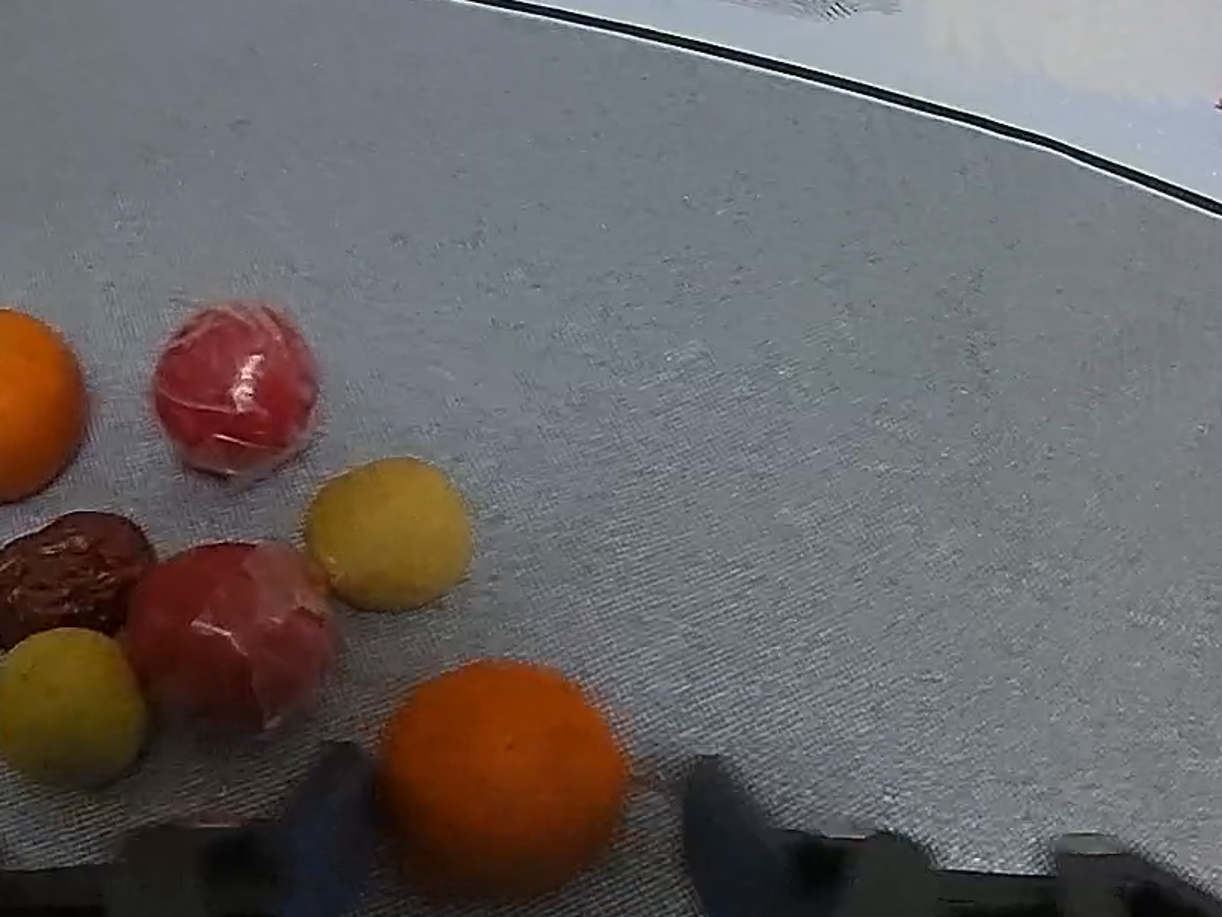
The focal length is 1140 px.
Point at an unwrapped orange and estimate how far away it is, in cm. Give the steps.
Position in the image: (504, 772)
Edges: (502, 659), (502, 901)
Size in pixels = 901 − 659 = 242 px
Real size ≈ 3.5 cm
Depth = focal length × real size / size in pixels = 1140 × 3.5 / 242 = 16.5 cm
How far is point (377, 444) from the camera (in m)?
0.21
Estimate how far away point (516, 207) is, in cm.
25.3
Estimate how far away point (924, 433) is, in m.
0.22
